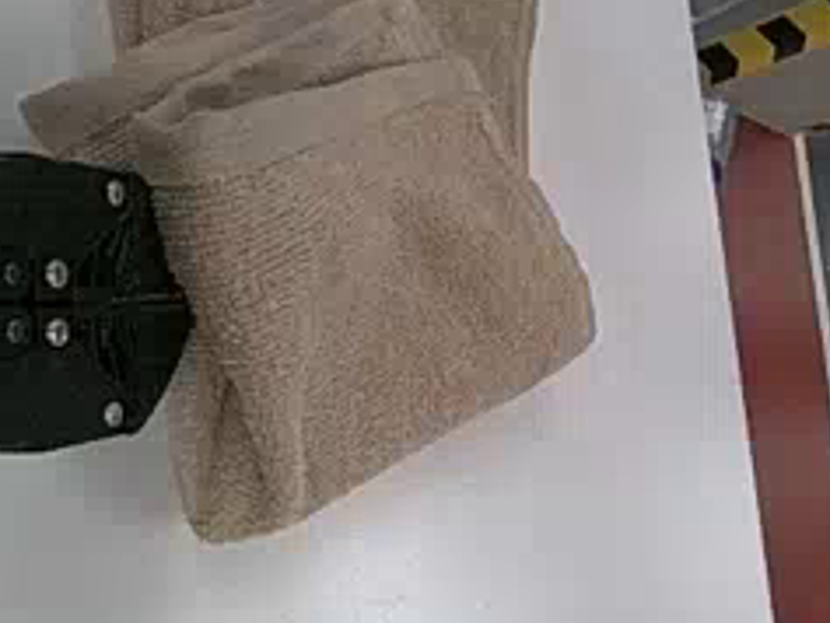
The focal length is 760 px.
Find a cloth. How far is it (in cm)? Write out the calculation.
Pixel: (376, 264)
Edges: (205, 19), (413, 451)
Span in the image = √((413 - 205)² + (451 - 19)²) = 479 px
Real span ≈ 15.2 cm
Distance = focal length × real span / span in the image = 760 × 15.2 / 479 = 24.1 cm
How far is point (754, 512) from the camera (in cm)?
46.8
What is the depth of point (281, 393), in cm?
20.8
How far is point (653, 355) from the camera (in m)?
0.419
